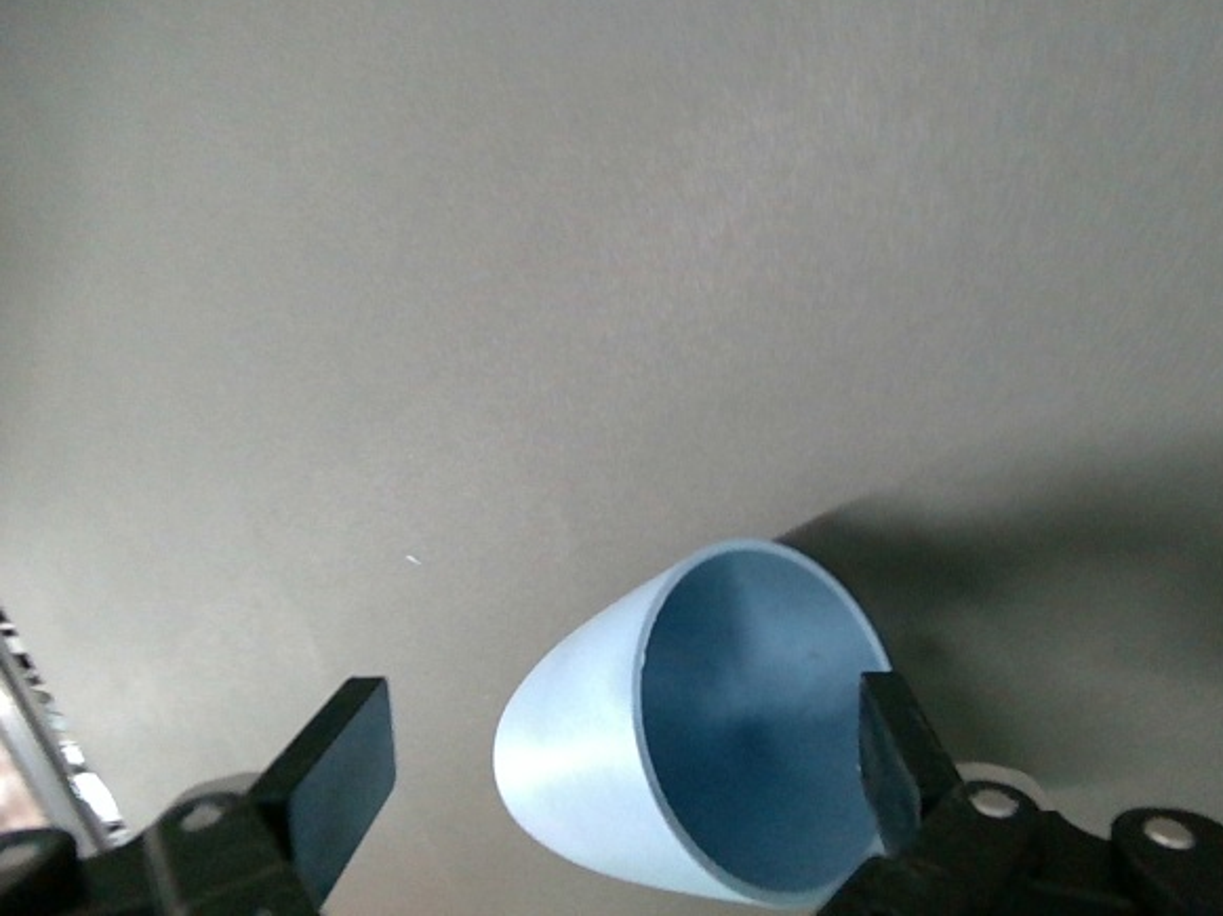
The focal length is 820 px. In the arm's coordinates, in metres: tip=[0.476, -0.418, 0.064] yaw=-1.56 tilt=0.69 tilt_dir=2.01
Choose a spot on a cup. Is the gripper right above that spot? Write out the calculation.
Cup: pixel (676, 748)
Spot straight below the gripper: (628, 728)
Error right in the image ~ -0.019 m (measured in the arm's xy plane; from this camera angle, the point appears right of the landing spot)
Error up in the image ~ -0.046 m
Image right, in the arm's axes = (cos(yaw), sin(yaw)) = (cos(-1.56), sin(-1.56)) = (0.011, -1.000)
Image up, in the arm's axes = (-sin(yaw), cos(yaw)) = (1.000, 0.011)
Move = error right * image right + error up * image up = -0.019 * (0.011, -1.000) + (-0.046) * (1.000, 0.011) = (-0.046, 0.018) m
Goal = tip + move = (0.476, -0.418) + (-0.046, 0.018) = (0.430, -0.400) m
Distance to move = sqrt((-0.046)**2 + 0.018**2) = 0.049 m
Lined up (within 0.02 m)? 0.049 >= 0.02, so no
